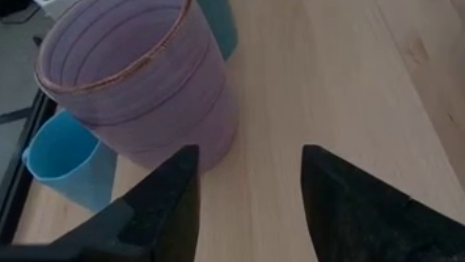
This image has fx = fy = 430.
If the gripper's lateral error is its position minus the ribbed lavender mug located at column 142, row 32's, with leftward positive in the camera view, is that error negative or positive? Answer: negative
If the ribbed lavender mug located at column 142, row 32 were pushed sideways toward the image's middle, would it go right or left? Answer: right
